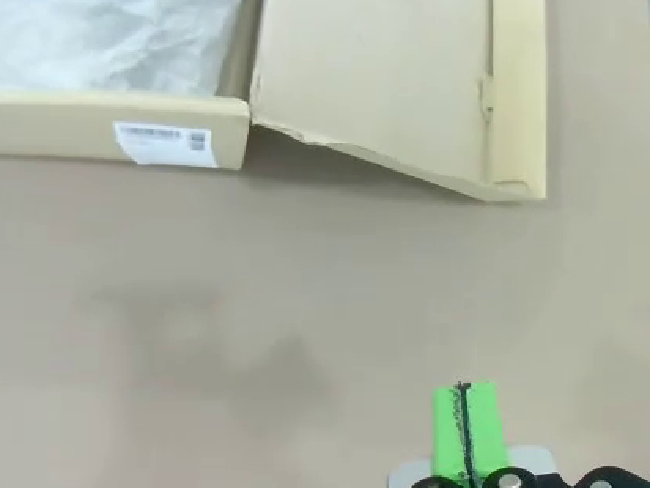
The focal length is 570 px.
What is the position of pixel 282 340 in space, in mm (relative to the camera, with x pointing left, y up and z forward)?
(28, -61, 358)

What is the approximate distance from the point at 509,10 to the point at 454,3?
4.8 cm

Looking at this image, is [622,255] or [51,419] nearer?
[51,419]

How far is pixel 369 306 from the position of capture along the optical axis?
0.370 meters

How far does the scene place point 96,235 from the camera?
0.343m

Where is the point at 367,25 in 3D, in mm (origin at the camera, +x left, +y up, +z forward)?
(-21, 122, 302)

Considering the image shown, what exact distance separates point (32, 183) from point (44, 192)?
0.45 inches

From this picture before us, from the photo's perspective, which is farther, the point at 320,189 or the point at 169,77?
the point at 320,189

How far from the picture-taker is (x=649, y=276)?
414 mm

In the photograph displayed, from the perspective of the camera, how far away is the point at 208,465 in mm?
341

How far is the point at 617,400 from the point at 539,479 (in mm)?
360

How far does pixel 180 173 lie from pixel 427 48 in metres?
0.178

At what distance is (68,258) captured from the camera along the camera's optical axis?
33.8cm

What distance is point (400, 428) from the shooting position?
36.7 cm

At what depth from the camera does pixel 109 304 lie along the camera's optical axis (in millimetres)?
340

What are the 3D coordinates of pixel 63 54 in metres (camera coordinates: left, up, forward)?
(0.146, 0.107, 0.284)

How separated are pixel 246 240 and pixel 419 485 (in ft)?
0.883

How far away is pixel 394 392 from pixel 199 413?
0.129m

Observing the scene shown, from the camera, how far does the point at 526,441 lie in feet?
1.254

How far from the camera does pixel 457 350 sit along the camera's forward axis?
0.378 meters

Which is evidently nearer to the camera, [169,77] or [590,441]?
[169,77]
